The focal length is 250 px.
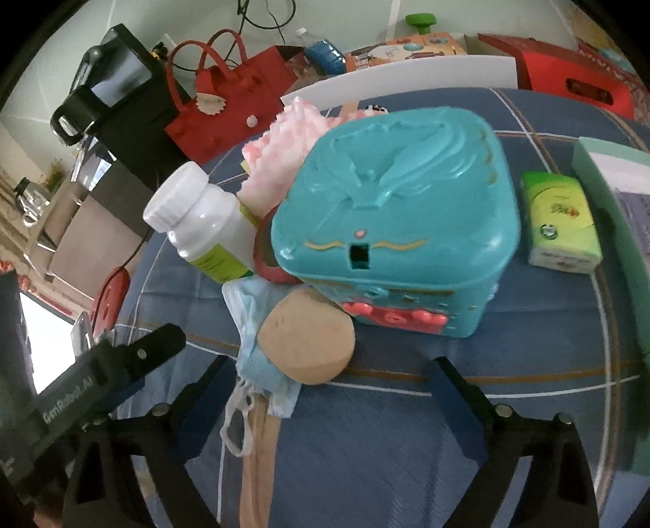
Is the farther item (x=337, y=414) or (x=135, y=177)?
(x=135, y=177)

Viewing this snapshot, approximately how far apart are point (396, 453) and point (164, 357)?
131 mm

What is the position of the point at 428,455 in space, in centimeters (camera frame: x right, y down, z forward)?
(4.8, 8.0, 9.2)

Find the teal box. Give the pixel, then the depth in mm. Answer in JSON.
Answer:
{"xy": [394, 228], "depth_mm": 59}

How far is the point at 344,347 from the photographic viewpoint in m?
0.125

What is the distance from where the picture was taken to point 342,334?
12.6cm

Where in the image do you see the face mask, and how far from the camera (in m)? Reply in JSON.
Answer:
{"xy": [256, 358], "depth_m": 0.130}

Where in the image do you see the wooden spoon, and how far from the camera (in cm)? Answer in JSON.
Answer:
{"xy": [307, 345], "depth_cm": 12.3}

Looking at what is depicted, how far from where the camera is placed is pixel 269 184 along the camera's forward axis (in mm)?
162

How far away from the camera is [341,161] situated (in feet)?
0.255

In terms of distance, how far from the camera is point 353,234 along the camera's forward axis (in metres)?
0.064

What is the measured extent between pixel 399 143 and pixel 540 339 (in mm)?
114

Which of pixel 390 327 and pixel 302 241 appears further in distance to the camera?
pixel 390 327

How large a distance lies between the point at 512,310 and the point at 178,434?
0.154 metres

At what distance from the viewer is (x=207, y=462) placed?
135 millimetres

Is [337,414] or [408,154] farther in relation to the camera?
[337,414]

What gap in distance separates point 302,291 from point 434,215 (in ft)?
0.292

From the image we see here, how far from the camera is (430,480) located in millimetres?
85

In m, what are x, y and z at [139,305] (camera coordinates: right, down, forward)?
(-0.248, 0.024, 0.257)

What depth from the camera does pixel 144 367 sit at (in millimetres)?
95
